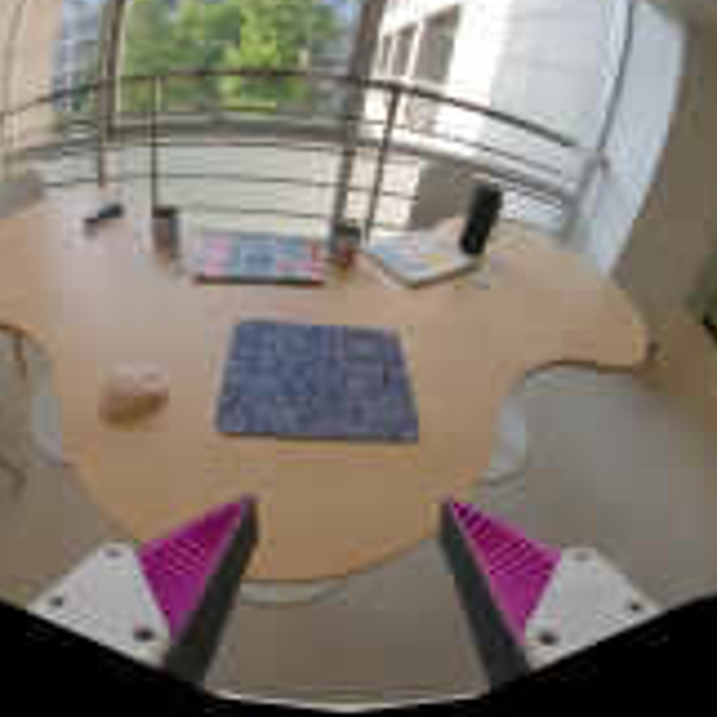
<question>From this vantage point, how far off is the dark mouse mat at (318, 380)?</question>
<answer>0.6m</answer>
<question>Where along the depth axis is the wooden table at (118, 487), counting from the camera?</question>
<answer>0.4m</answer>
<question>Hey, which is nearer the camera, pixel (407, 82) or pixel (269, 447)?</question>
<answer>pixel (269, 447)</answer>
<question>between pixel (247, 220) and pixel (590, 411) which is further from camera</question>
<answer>pixel (247, 220)</answer>
